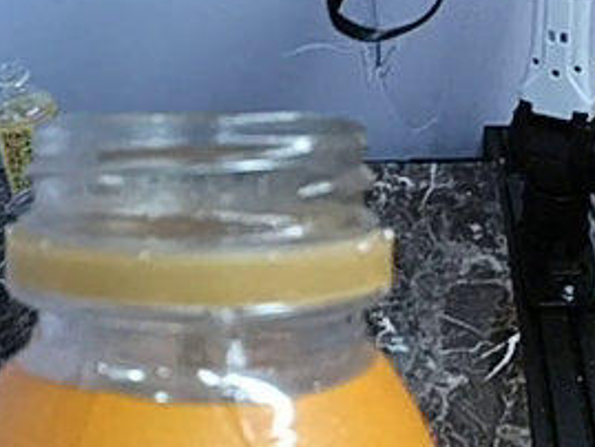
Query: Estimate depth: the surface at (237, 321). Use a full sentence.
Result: From the lens, the surface at (237, 321) is about 63 mm away.
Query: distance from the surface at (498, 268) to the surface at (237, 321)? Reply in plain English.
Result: Straight-line distance, the surface at (498, 268) to the surface at (237, 321): 637 mm.
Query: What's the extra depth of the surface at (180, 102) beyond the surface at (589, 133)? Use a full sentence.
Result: Taking the surface at (589, 133) as the reference, the surface at (180, 102) is farther away by 329 mm.
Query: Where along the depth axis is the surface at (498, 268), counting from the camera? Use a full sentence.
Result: Measured from the camera, the surface at (498, 268) is 671 mm away.
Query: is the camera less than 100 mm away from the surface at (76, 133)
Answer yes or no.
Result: Yes
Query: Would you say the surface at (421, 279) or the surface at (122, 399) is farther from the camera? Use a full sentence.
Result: Comparing the surface at (421, 279) with the surface at (122, 399), the object at greater depth is the surface at (421, 279).
